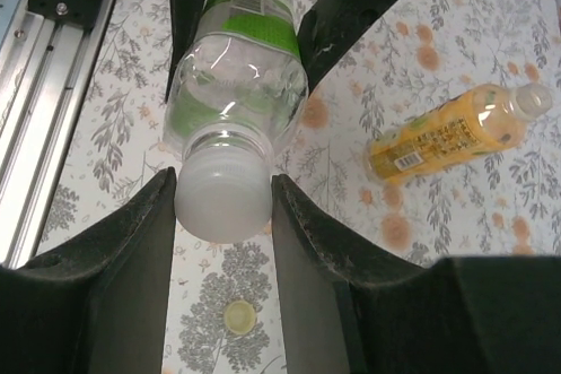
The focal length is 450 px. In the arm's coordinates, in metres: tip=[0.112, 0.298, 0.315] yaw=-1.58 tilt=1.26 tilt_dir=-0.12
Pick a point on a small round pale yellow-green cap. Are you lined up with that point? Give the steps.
Small round pale yellow-green cap: at (240, 316)
Going straight down, the gripper lands at: (223, 183)
Offset right in the image ≈ 0.120 m
Offset up in the image ≈ -0.052 m
Image right, in the arm's axes = (cos(yaw), sin(yaw)) = (cos(-1.58), sin(-1.58)) = (-0.009, -1.000)
Image up, in the arm's axes = (-sin(yaw), cos(yaw)) = (1.000, -0.009)
Move = offset right × image right + offset up × image up = 0.120 × (-0.009, -1.000) + (-0.052) × (1.000, -0.009) = (-0.053, -0.120) m
Target = tip + move = (0.112, 0.298) + (-0.053, -0.120) = (0.059, 0.178) m
Length of the move = √((-0.053)² + (-0.120)²) = 0.131 m
Lined up (within 0.02 m)? 0.131 ≥ 0.02, so no
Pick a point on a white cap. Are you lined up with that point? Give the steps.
White cap: at (222, 200)
Going straight down, the gripper lands at: (223, 183)
Offset right in the image ≈ -0.003 m
Offset up in the image ≈ -0.008 m
Image right, in the arm's axes = (cos(yaw), sin(yaw)) = (cos(-1.58), sin(-1.58)) = (-0.009, -1.000)
Image up, in the arm's axes = (-sin(yaw), cos(yaw)) = (1.000, -0.009)
Move = offset right × image right + offset up × image up = -0.003 × (-0.009, -1.000) + (-0.008) × (1.000, -0.009) = (-0.008, 0.003) m
Target = tip + move = (0.112, 0.298) + (-0.008, 0.003) = (0.104, 0.301) m
Length of the move = √((-0.008)² + 0.003²) = 0.009 m
Lined up (within 0.02 m)? 0.009 < 0.02, so yes
